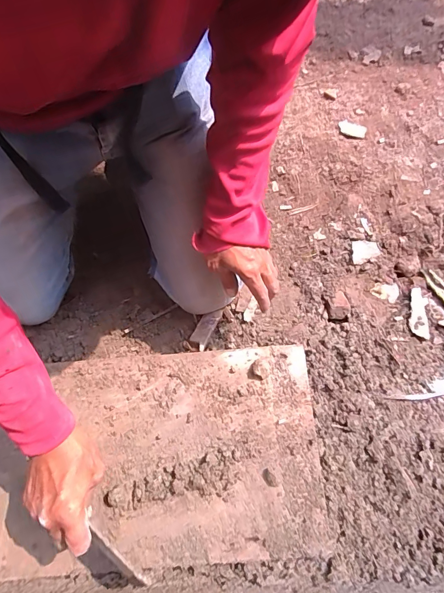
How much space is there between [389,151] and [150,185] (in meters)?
0.561

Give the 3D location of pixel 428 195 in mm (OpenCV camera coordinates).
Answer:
(426, -208, 740)

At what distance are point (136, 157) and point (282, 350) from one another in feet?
1.208

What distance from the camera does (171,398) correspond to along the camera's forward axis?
1.883 feet

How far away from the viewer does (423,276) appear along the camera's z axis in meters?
0.665

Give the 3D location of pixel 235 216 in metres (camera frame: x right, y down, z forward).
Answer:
(0.016, -0.099, 0.449)

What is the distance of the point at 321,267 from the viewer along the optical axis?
683 millimetres

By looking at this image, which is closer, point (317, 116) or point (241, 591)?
point (241, 591)

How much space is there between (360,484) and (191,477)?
0.259 metres

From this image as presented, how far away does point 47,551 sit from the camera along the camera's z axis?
1.672ft

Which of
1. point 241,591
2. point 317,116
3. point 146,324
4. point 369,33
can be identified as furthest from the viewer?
point 369,33

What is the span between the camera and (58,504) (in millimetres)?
369

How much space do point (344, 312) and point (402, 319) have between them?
10.4cm

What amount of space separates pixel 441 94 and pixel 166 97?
73.6cm

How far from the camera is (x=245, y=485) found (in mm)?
529

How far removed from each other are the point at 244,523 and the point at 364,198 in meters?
0.630

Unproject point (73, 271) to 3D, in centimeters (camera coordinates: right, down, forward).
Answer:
(-28.2, -4.7, 68.7)

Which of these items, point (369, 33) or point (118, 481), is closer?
point (118, 481)

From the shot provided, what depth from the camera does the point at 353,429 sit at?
22.17 inches

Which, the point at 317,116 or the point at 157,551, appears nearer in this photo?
the point at 157,551

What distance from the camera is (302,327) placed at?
0.632 meters

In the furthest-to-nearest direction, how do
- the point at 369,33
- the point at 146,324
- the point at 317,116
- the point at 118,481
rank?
the point at 369,33
the point at 317,116
the point at 146,324
the point at 118,481

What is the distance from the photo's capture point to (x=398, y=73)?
869 mm
